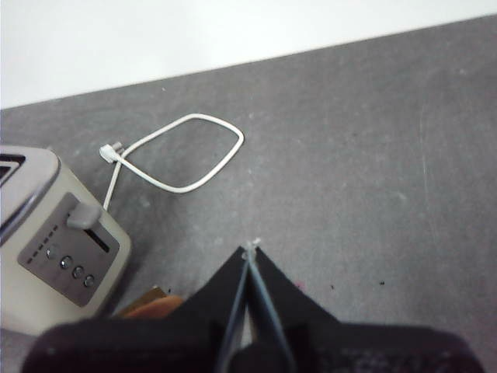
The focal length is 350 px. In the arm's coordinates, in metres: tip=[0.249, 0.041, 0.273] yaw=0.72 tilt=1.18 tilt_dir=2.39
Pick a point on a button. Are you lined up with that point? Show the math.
Button: at (88, 281)
Where the gripper would land if lowered vertically: below the picture
Offset right in the picture ≈ -0.228 m
Offset up in the picture ≈ 0.123 m
Picture right, in the arm's axes = (cos(yaw), sin(yaw)) = (cos(0.72), sin(0.72)) = (0.752, 0.659)
Picture up, in the arm's axes = (-sin(yaw), cos(yaw)) = (-0.659, 0.752)
Move = offset right · picture right + offset up · picture up = -0.228 · (0.752, 0.659) + 0.123 · (-0.659, 0.752) = (-0.253, -0.058) m
Target = tip + move = (0.249, 0.041) + (-0.253, -0.058) = (-0.004, -0.017) m
Length of the move = √((-0.253)² + (-0.058)²) = 0.260 m
Lined up (within 0.02 m)? 0.260 ≥ 0.02, so no
